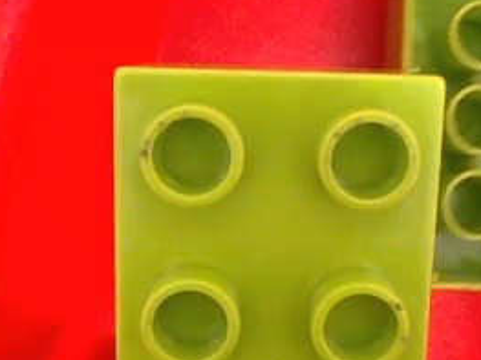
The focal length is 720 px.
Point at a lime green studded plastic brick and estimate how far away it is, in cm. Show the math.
Position in the image: (277, 192)
Endpoints: (117, 343), (425, 343)
Apparent size = 425 - 117 = 308 px
Real size ≈ 3.1 cm
Depth = focal length × real size / apparent size = 720 × 3.1 / 308 = 7.2 cm
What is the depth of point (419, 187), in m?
0.071
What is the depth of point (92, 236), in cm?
13.5
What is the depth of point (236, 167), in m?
0.068
